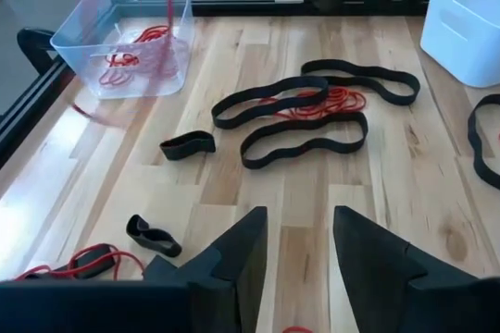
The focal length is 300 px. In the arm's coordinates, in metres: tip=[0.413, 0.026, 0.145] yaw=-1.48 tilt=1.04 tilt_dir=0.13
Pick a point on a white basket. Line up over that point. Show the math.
White basket: at (497, 38)
Going straight down, the gripper lands at: (304, 321)
Offset right in the image ≈ 0.221 m
Offset up in the image ≈ 0.257 m
Image right, in the arm's axes = (cos(yaw), sin(yaw)) = (cos(-1.48), sin(-1.48)) = (0.091, -0.996)
Image up, in the arm's axes = (-sin(yaw), cos(yaw)) = (0.996, 0.091)
Move = offset right × image right + offset up × image up = 0.221 × (0.091, -0.996) + 0.257 × (0.996, 0.091) = (0.276, -0.197) m
Goal = tip + move = (0.413, 0.026) + (0.276, -0.197) = (0.689, -0.171) m
Distance to move = √(0.276² + (-0.197)²) = 0.339 m
Lined up before the move (within 0.02 m)? 0.339 ≥ 0.02, so no
